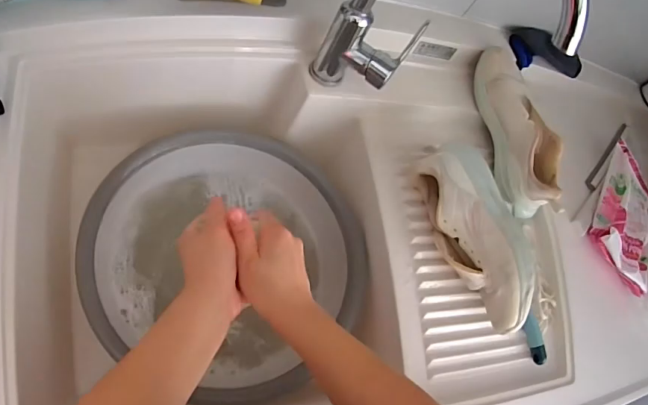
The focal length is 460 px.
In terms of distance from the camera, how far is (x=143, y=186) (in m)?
0.62

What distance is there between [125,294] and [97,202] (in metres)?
0.13

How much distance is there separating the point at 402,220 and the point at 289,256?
22.8 centimetres

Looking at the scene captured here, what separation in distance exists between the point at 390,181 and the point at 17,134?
481 mm

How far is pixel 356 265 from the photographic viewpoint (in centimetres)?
62.6

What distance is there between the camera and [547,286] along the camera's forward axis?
2.122 ft

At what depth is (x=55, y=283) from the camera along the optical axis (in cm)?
53.0

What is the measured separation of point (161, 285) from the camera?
585 mm

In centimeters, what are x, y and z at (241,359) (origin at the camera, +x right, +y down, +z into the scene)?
(-10.8, 21.4, 59.2)

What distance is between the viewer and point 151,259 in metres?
0.59

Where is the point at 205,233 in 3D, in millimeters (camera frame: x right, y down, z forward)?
(-112, 29, 426)

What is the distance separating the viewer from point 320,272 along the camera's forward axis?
26.56 inches

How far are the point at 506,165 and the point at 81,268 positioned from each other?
0.61 m

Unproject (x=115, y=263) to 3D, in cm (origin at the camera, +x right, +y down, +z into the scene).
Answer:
(-27.9, 7.8, 56.8)

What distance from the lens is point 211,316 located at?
0.39m

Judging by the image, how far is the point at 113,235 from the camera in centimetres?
58.2

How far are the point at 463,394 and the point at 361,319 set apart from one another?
17.7cm

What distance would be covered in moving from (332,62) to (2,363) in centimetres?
53.2
